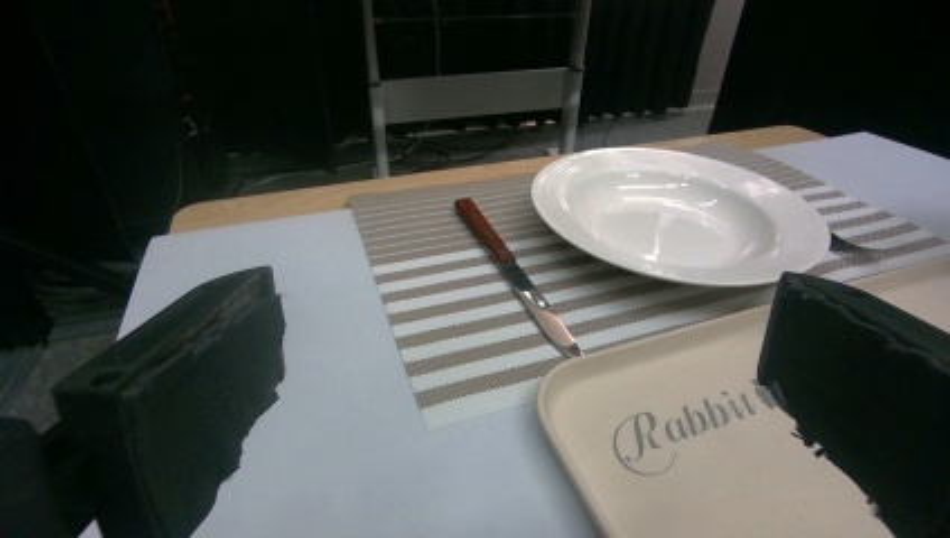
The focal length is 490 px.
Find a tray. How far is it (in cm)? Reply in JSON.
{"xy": [686, 462], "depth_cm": 22.6}
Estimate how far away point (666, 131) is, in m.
2.408
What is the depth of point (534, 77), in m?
1.822
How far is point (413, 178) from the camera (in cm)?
52.6
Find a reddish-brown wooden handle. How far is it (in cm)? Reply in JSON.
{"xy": [469, 214], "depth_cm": 40.1}
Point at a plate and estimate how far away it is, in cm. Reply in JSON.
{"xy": [682, 218], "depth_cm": 40.6}
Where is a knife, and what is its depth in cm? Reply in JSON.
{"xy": [550, 321], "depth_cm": 30.5}
